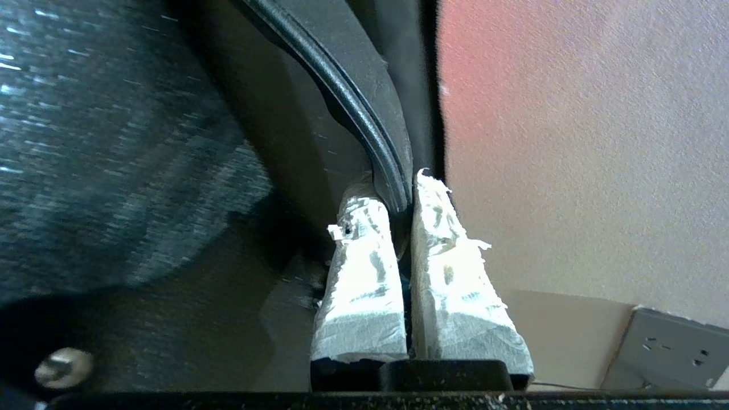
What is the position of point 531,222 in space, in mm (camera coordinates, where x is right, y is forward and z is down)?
(185, 408, 18)

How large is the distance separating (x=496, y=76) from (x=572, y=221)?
0.569 ft

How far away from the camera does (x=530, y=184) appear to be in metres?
0.385

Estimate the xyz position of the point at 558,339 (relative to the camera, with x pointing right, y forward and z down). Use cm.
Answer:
(25.4, 47.9, 17.6)

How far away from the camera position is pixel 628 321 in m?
0.416

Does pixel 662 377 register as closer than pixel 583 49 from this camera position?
No

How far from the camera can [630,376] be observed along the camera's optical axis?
0.448 metres

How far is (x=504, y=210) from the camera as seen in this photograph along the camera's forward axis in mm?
416

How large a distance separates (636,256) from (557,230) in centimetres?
7.7

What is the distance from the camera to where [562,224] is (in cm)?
39.2

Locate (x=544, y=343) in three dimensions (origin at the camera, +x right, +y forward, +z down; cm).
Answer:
(24.0, 49.1, 18.5)

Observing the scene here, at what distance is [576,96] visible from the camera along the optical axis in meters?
0.319

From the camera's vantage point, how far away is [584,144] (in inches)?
13.29

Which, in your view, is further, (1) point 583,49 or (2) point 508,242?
(2) point 508,242

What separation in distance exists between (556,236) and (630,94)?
16.6 cm

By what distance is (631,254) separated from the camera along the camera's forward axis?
37.2 centimetres

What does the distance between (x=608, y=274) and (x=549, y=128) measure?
0.598 feet

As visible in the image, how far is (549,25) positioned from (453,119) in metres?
0.123

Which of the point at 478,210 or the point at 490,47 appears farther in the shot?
the point at 478,210

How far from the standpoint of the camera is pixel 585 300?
1.413ft

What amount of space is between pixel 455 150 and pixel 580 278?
0.679ft
